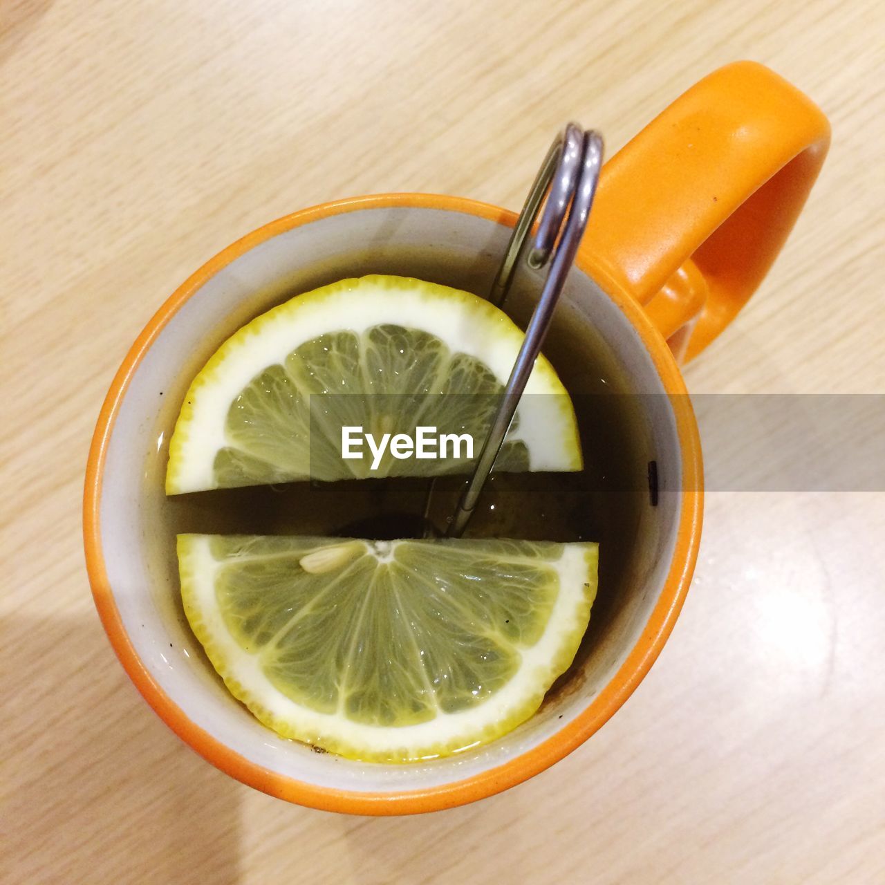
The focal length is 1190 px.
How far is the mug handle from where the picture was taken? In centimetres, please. 16.4 centimetres
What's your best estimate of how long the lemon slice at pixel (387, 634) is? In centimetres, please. 5.8 centimetres
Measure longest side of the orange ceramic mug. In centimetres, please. 12.4 centimetres
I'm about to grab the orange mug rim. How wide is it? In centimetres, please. 8.2 centimetres
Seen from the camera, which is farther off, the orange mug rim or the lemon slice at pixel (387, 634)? The lemon slice
